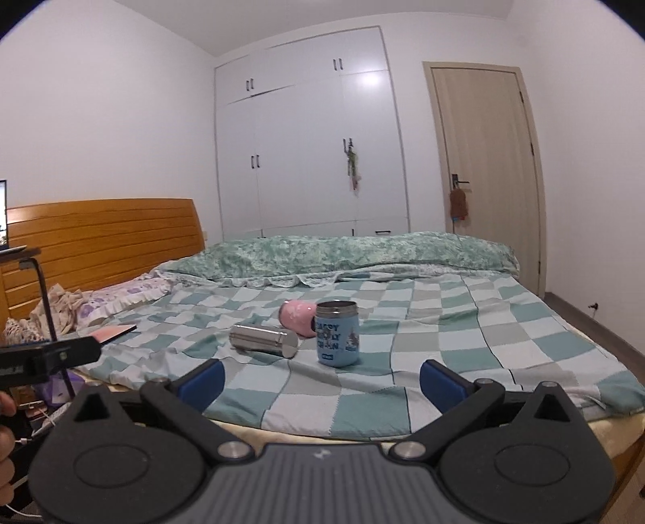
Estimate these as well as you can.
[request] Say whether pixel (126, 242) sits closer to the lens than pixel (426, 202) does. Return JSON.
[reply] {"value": true}
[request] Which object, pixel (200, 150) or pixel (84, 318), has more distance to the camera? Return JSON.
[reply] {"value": "pixel (200, 150)"}
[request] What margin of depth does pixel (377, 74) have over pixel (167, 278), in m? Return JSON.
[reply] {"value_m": 0.66}
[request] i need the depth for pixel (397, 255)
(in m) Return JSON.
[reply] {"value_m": 1.23}
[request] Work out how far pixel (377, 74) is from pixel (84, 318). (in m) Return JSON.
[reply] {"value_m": 2.65}
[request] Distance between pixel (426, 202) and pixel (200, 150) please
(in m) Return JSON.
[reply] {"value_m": 2.05}
